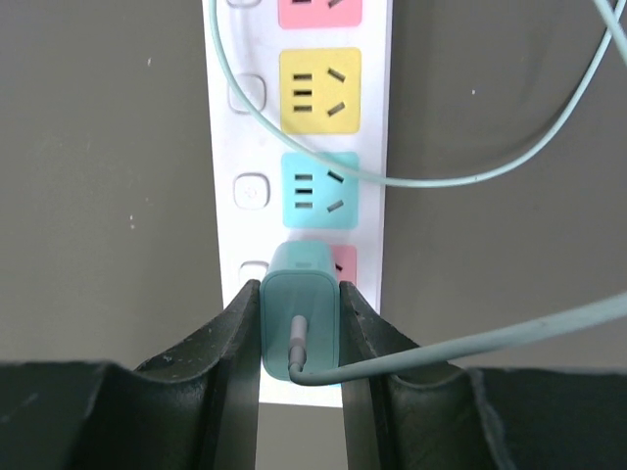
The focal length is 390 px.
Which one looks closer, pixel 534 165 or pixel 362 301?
pixel 362 301

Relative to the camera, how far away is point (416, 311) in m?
0.214

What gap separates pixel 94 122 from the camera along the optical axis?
8.04 inches

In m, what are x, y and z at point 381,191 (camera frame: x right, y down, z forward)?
(0.030, -0.020, 0.168)

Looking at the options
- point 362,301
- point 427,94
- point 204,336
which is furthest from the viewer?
point 427,94

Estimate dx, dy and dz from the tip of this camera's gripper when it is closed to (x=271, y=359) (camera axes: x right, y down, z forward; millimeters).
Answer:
(-11, 22, -17)

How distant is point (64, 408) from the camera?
32 millimetres

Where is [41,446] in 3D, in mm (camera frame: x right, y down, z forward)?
(-22, 17, 30)

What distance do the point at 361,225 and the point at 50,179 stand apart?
0.178 metres

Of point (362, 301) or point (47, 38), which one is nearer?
point (362, 301)

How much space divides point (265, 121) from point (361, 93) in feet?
0.136

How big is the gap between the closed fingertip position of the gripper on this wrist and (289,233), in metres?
0.035

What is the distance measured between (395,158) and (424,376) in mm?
144

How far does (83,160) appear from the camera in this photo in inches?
8.29

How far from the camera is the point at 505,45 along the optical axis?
174 mm

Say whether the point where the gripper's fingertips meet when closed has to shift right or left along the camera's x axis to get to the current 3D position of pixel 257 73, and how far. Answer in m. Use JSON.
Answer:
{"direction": "left", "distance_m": 0.020}

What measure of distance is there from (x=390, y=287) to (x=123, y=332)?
0.166m

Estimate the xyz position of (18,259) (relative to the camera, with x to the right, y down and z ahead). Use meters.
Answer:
(-0.181, 0.013, 0.232)

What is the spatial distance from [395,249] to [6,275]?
0.238m

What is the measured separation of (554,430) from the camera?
0.031 meters

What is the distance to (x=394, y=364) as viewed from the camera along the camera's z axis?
0.240 feet

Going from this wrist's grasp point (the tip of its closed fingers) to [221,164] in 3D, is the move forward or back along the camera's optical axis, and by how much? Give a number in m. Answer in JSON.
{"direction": "forward", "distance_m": 0.026}

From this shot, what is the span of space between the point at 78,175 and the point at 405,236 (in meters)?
0.184

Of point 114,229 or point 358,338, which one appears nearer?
point 358,338

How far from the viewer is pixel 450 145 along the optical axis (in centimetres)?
18.9

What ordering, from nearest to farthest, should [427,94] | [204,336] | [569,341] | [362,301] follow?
[204,336], [362,301], [427,94], [569,341]

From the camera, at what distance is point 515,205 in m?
0.193
